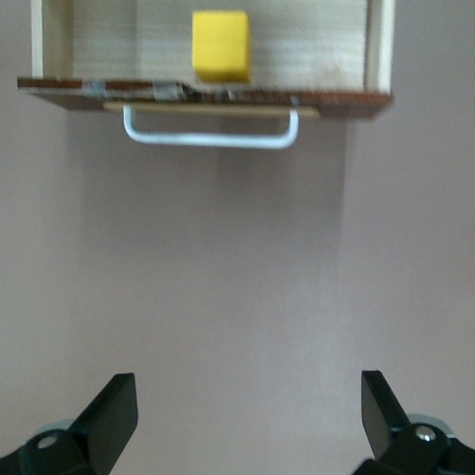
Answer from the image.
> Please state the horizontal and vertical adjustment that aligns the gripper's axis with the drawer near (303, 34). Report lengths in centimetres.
right: 4.2 cm, up: 23.9 cm
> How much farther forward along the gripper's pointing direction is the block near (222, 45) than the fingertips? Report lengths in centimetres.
approx. 19.8 cm
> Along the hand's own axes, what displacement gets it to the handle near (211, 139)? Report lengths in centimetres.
left: 4.6 cm, up: 13.0 cm, forward: 20.9 cm
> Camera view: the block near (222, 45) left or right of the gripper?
left
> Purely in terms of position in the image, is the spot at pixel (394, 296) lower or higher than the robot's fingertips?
higher
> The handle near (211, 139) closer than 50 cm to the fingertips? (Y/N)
Y
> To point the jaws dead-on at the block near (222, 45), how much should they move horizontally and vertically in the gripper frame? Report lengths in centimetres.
left: 3.4 cm, up: 20.9 cm
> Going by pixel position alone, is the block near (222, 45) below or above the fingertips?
above
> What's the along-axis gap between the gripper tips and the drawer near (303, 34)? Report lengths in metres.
approx. 0.247 m
